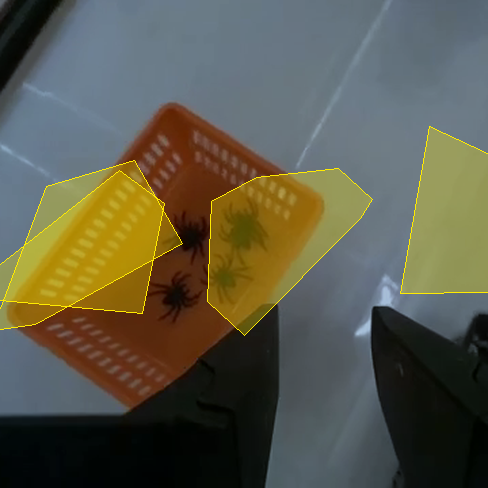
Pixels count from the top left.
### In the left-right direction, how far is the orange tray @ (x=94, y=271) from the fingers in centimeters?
13.4 cm left.

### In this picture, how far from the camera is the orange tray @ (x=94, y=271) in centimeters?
28.0 cm.

